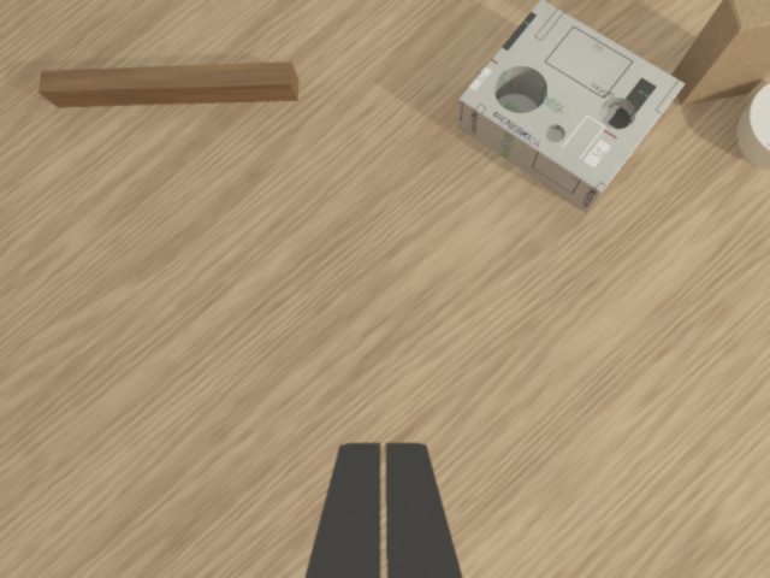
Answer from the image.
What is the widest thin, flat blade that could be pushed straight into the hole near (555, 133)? about 0.01 m
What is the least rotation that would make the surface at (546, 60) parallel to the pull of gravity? about 90 deg
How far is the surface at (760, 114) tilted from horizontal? about 0 deg
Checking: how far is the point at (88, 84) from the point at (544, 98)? about 0.23 m
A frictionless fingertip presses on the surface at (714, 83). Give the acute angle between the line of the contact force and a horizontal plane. about 0 deg
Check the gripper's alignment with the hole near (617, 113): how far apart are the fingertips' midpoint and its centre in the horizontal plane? about 0.16 m
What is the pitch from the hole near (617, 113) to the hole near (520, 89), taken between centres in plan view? about 0.04 m
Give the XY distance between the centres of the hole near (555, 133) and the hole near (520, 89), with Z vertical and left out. about 0.03 m
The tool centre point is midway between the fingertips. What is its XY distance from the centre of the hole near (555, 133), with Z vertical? about 0.14 m
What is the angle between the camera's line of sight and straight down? about 13 deg
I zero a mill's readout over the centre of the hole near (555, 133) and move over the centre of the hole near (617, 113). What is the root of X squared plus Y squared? about 0.03 m
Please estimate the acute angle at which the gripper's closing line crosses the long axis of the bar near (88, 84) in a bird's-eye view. about 2 deg
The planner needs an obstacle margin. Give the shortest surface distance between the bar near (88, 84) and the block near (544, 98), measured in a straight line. about 0.08 m
